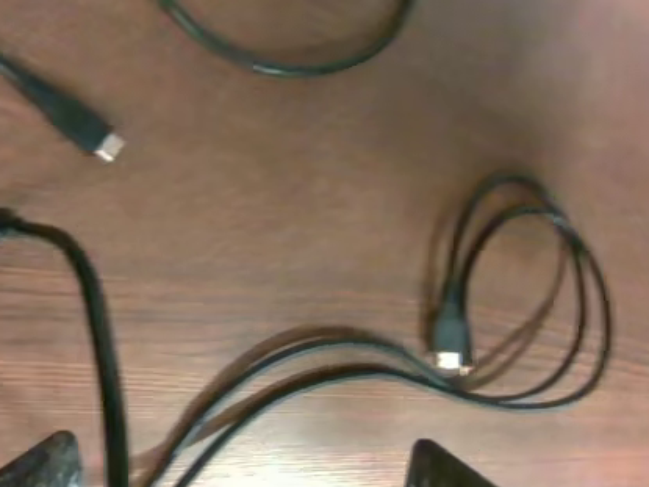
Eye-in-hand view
Looking at the image, how far left or right of the fingertips is the small coil at (x=580, y=313)? Give it in inches. Answer in a sentence.
The off-center distance of the small coil at (x=580, y=313) from the gripper centerline is 9.7 inches to the right.
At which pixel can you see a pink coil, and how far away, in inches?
I can't spot any pink coil.
how much to nudge the hand left or right for the metal-tipped plug at (x=451, y=339)
Give it in inches. Answer in a sentence.
The lateral shift required before the jaws line up with the metal-tipped plug at (x=451, y=339) is 4.7 inches to the right.
